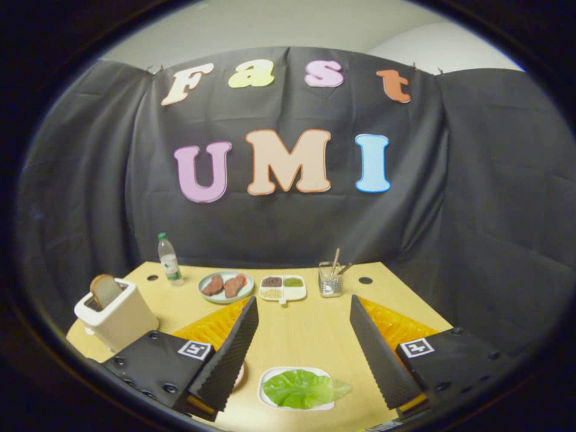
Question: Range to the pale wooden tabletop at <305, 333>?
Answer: It's 419mm away.

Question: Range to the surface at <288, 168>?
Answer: It's 816mm away.

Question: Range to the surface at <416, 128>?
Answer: It's 745mm away.

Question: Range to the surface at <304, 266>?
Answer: It's 905mm away.

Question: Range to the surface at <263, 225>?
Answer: It's 865mm away.

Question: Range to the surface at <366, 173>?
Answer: It's 817mm away.

